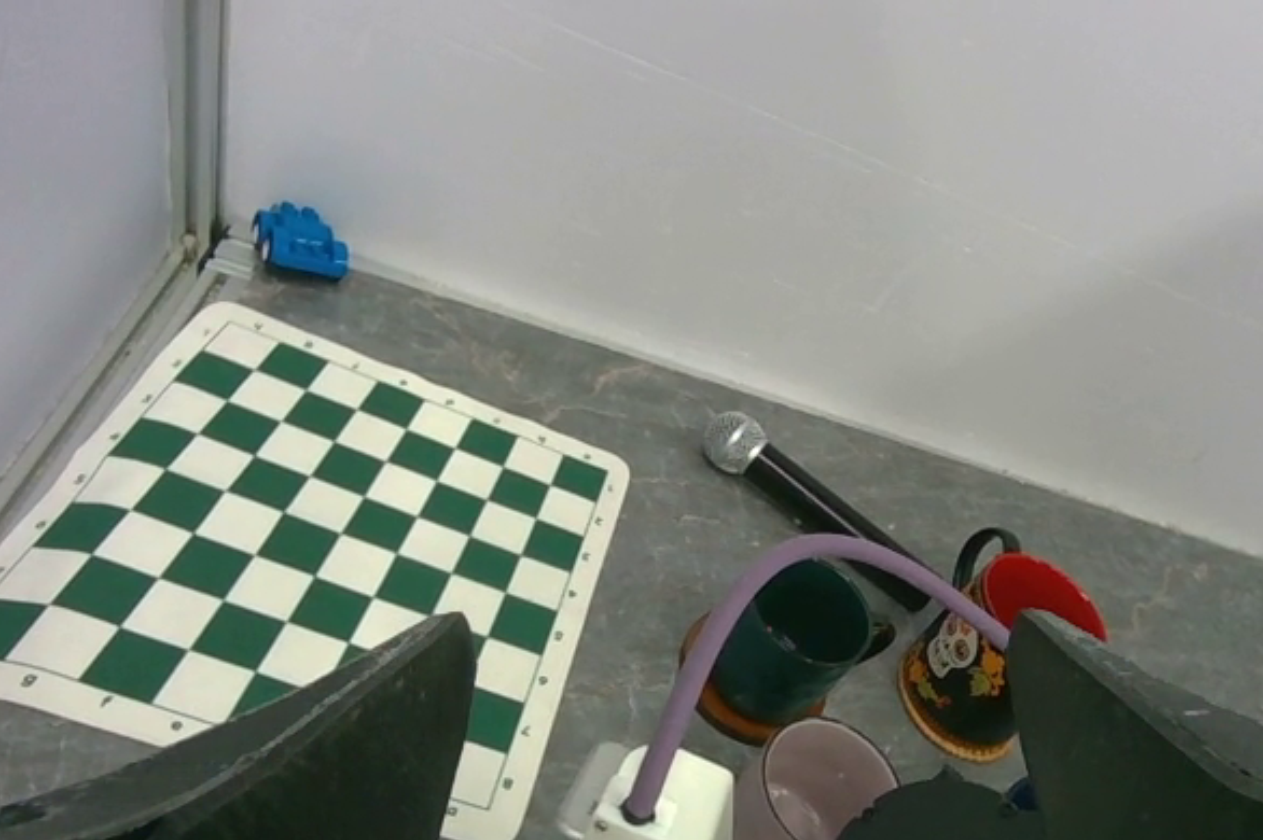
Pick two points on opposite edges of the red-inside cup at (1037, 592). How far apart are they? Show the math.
Actual span ≈ 8.1 cm
Opposite edges: (982, 585), (1091, 600)
Span in pixels = √((1091 − 982)² + (600 − 585)²) = 110 px
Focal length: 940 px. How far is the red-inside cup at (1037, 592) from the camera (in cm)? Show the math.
Distance from the camera = focal length × actual span / span in pixels = 940 × 8.1 / 110 = 69.2 cm
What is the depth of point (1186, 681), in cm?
87.6
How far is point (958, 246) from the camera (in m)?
0.812
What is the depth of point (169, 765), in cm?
8.8
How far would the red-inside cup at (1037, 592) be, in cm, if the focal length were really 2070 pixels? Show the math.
Distance from the camera = focal length × actual span / span in pixels = 2070 × 8.1 / 110 = 152.4 cm
